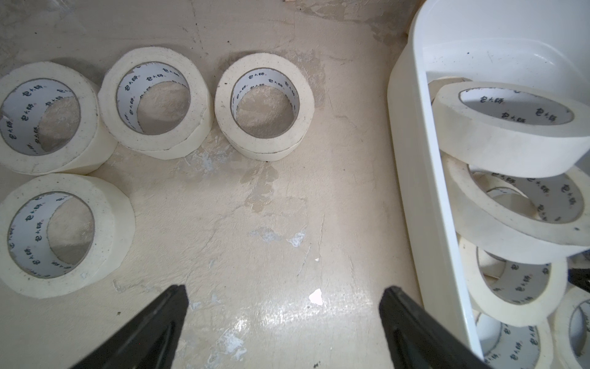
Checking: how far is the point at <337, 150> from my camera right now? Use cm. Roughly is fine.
About 27 cm
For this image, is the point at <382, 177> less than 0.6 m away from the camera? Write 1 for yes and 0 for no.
1
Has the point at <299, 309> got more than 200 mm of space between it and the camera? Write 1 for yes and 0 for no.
1
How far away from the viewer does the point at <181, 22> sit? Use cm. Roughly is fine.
About 28 cm
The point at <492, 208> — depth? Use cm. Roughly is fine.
About 17 cm
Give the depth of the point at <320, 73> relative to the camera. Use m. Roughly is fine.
About 0.28 m
